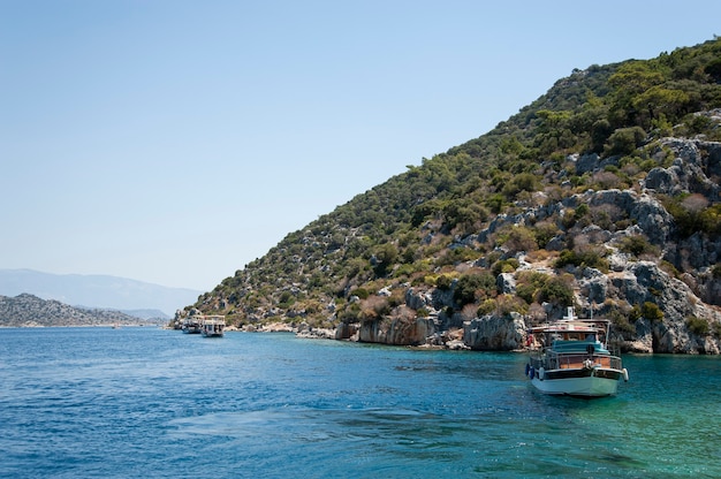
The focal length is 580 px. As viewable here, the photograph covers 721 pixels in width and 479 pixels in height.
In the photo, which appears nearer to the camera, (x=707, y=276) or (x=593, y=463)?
(x=593, y=463)

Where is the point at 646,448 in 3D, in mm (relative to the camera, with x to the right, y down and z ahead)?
(11520, 8414, 23266)

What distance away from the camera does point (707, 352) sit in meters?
60.7

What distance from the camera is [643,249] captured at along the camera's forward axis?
2741 inches

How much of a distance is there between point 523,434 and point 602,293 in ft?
143

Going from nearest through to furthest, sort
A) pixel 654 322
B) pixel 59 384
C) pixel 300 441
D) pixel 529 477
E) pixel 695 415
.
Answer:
pixel 529 477 → pixel 300 441 → pixel 695 415 → pixel 59 384 → pixel 654 322

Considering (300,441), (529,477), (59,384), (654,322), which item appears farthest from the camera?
(654,322)

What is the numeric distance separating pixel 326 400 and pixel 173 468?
596 inches

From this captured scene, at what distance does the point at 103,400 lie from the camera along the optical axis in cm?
3672

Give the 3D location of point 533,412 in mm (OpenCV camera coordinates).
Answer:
(9287, 9287, 30969)

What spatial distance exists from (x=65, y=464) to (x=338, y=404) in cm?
1554

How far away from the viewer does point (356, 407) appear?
33031 mm

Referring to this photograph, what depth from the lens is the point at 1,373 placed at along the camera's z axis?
53.4 metres

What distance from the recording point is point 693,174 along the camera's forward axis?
75.5 meters

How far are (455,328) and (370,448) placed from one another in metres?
52.0

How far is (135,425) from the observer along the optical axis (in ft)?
95.0

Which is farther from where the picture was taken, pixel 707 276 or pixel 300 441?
pixel 707 276

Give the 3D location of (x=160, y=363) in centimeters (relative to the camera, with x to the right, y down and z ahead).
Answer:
(-2197, 1361, 6356)

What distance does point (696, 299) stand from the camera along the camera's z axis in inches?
2522

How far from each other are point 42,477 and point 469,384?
2786 centimetres

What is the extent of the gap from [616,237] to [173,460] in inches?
2541

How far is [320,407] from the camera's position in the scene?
33.4m

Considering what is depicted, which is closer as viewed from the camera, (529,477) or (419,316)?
(529,477)
